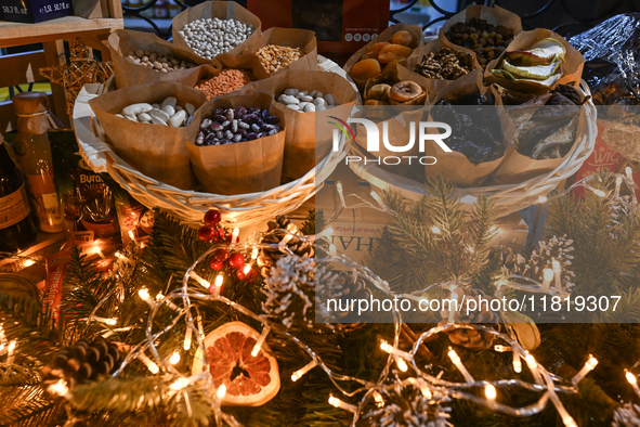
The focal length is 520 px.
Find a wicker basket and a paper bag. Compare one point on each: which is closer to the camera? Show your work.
Wicker basket: at (193, 198), depth ≈ 65.4 cm
Paper bag: at (456, 158), depth ≈ 73.1 cm
Depths: 65.4 < 73.1
Closer to the camera: wicker basket
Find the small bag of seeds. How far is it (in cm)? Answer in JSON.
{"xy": [153, 136], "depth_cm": 67.3}
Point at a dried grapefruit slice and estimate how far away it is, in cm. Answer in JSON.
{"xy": [239, 365], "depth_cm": 54.9}
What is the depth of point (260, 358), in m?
0.55
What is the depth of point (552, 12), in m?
1.23
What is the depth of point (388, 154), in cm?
79.1
